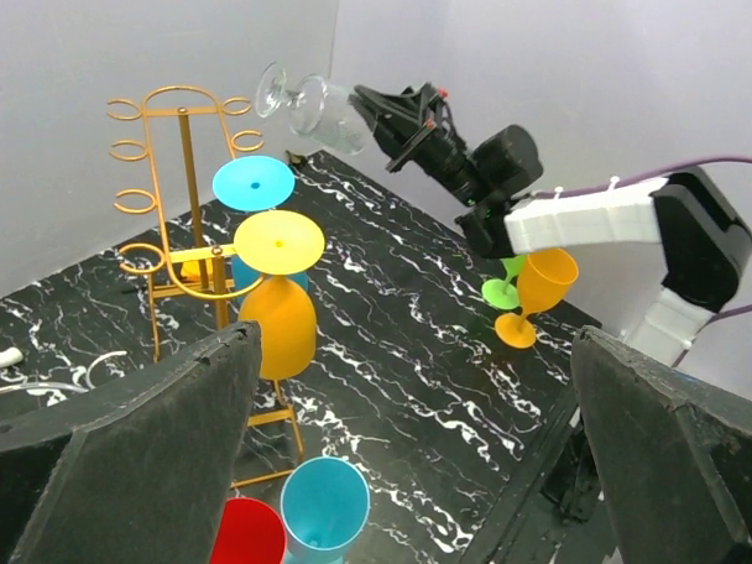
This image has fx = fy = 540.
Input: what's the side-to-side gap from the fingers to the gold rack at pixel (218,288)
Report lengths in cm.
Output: 18.4 left
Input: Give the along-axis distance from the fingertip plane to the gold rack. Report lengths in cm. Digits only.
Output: 21.9
